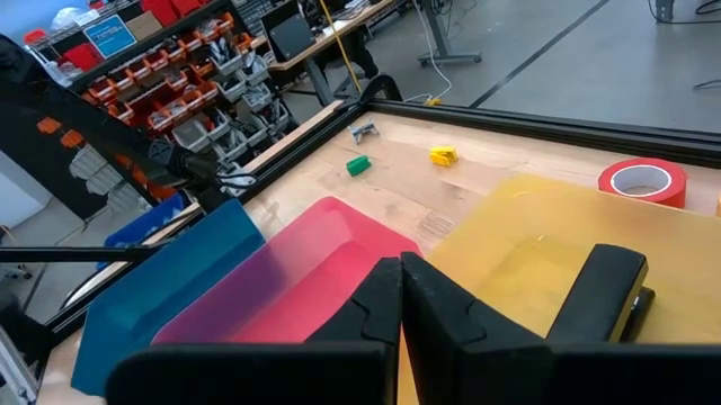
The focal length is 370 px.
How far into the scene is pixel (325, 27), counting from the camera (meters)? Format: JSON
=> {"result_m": 2.43}
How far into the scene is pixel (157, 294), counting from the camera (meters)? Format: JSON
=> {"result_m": 0.55}
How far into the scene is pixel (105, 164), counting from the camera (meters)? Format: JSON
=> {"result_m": 2.31}
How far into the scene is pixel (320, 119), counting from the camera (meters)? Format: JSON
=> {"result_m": 0.85}
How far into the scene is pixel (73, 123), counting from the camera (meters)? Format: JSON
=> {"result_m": 0.51}
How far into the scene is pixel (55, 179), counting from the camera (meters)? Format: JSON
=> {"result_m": 2.91}
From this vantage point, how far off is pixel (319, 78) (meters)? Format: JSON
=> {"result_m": 2.59}
